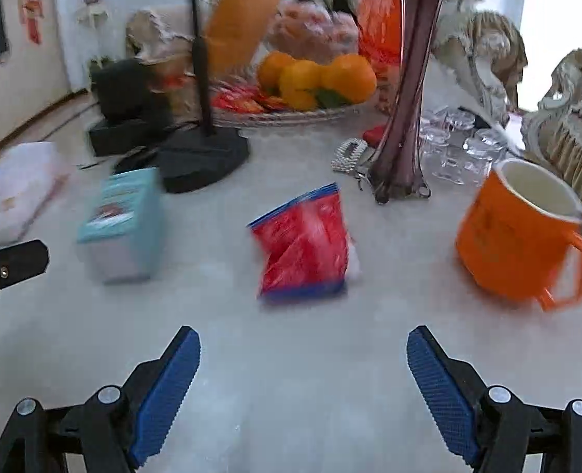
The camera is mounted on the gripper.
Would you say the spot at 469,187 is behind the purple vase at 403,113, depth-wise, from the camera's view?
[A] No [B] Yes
[B] Yes
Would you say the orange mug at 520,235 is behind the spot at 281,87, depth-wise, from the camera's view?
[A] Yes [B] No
[B] No
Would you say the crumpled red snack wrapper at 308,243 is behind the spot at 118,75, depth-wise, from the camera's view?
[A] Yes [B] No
[B] No
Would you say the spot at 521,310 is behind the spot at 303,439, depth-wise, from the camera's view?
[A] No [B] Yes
[B] Yes
